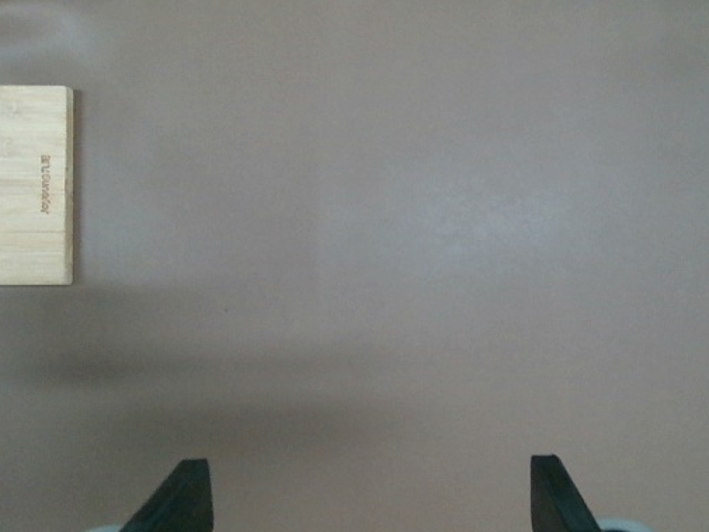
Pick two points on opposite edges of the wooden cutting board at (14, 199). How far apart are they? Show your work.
Actual size: about 23.6 cm
Endpoints: (14, 86), (14, 284)
Apparent size = 284 - 86 = 198 px
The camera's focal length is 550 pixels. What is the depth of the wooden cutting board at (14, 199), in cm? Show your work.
Depth = focal length * actual size / apparent size = 550 * 23.6 / 198 = 65.6 cm
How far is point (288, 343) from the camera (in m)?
0.660
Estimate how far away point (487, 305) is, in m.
0.665
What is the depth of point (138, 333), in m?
0.656
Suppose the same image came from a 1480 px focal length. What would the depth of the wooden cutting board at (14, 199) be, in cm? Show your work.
Depth = focal length * actual size / apparent size = 1480 * 23.6 / 198 = 176.4 cm
